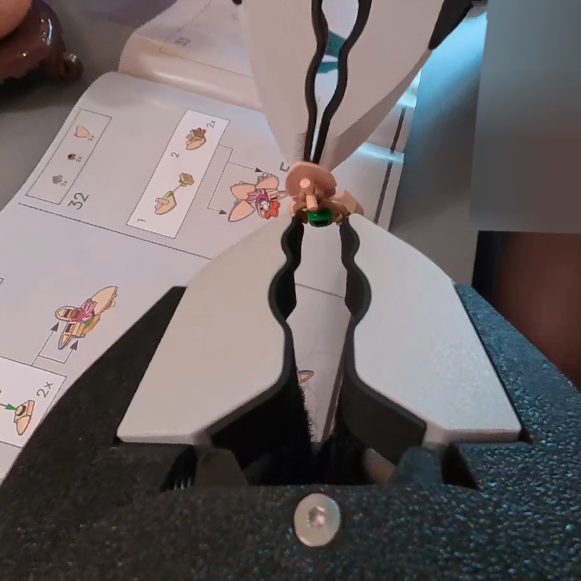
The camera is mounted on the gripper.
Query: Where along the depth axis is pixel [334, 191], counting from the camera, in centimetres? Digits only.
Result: 13.0
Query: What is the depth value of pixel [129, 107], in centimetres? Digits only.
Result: 21.5
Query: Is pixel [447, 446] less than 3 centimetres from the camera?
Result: No
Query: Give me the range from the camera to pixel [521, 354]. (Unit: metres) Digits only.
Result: 0.075
